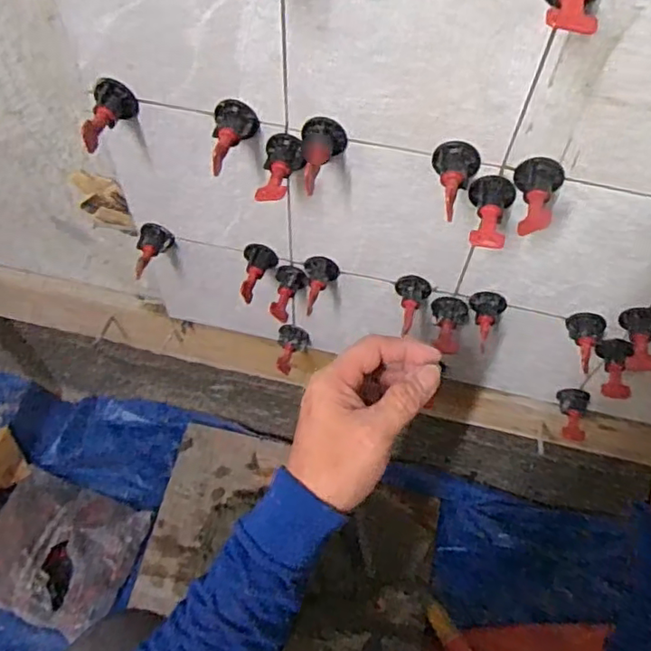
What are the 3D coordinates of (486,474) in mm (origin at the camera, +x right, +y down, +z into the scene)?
(251, 232, 918)

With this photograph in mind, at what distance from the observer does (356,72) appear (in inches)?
14.42

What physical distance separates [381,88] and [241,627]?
0.344m

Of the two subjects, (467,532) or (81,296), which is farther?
(467,532)

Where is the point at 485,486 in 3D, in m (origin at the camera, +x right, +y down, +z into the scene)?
(0.252, 0.253, 0.925)

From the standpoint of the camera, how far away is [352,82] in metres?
0.373

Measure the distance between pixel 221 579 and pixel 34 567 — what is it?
62.1 cm

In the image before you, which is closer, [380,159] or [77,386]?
[380,159]

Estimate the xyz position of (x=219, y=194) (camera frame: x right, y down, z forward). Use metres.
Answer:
(-0.088, -0.109, 0.490)

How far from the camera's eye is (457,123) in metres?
0.381

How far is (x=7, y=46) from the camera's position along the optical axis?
44.4cm

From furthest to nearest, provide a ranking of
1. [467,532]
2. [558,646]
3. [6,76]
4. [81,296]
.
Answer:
1. [467,532]
2. [558,646]
3. [81,296]
4. [6,76]

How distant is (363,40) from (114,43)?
0.170 meters

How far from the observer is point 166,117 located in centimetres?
43.0

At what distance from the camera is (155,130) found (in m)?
0.442

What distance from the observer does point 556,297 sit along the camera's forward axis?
0.494 meters

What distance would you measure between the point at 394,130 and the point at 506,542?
730mm

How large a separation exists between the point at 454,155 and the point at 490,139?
0.025 m

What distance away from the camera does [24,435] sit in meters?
0.994

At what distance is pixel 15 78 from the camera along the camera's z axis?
466 mm

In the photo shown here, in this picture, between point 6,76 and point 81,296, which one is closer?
point 6,76

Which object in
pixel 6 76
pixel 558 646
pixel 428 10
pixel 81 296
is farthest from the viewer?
pixel 558 646

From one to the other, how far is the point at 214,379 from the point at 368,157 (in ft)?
1.691
